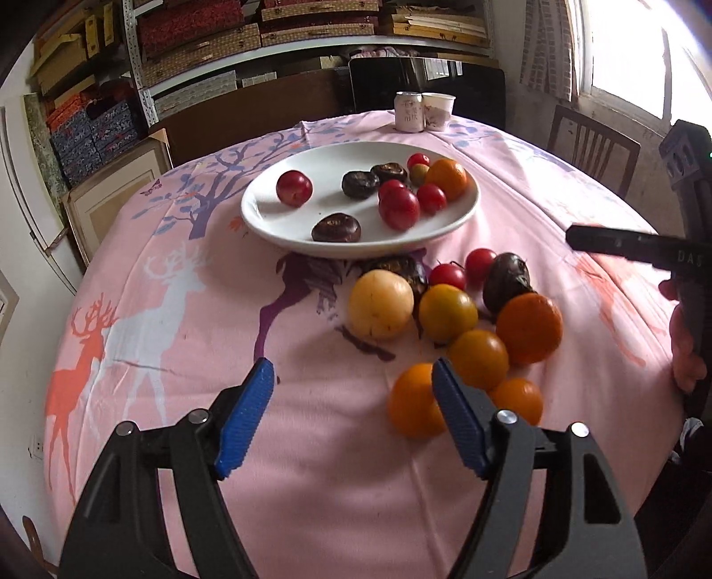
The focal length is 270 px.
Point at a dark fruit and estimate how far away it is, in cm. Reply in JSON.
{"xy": [337, 228], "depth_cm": 22.1}
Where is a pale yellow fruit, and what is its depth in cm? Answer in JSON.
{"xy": [382, 302], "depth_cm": 15.9}
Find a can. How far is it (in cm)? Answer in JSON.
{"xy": [409, 103], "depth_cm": 45.6}
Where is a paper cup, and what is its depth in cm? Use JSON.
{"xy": [436, 105], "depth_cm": 46.0}
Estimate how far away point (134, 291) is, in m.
0.234
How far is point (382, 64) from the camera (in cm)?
91.4
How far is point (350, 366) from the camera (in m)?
0.170
